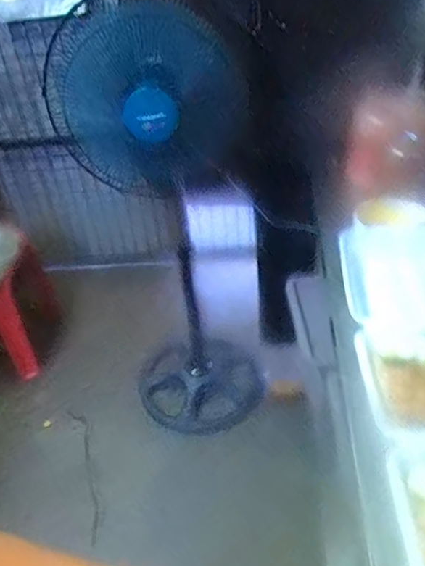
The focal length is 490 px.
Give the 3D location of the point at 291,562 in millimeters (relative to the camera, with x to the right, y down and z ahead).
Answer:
(194, 691, 1240)

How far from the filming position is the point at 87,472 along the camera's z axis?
4.790ft

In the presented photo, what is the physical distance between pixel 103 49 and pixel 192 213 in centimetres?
74.5

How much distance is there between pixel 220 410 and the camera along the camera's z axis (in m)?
1.508

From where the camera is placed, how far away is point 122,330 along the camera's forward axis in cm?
170.6

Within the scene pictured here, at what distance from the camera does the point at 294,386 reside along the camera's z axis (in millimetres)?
1488

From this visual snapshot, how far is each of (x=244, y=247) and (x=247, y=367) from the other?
0.451m

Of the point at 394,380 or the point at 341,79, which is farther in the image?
the point at 341,79

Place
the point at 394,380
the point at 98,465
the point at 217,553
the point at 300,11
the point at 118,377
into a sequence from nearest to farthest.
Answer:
1. the point at 394,380
2. the point at 300,11
3. the point at 217,553
4. the point at 98,465
5. the point at 118,377

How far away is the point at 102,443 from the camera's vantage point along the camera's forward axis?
150.4cm

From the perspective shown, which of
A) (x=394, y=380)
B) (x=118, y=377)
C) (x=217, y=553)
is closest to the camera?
(x=394, y=380)

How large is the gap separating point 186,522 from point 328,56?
118.7 cm

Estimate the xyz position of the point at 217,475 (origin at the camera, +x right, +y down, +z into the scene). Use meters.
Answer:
(0.015, 0.533, 1.378)

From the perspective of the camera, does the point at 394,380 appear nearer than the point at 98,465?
Yes

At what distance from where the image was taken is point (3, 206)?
6.704 feet

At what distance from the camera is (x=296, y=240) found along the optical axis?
4.480ft

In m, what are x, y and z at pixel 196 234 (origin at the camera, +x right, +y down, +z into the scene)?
(-0.058, -0.173, 1.753)

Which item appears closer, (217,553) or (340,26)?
(340,26)

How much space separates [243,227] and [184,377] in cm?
61.1

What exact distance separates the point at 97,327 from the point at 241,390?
55.8 centimetres

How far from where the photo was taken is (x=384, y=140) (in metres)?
0.907

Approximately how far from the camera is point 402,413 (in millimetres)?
550

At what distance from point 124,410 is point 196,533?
42.6cm
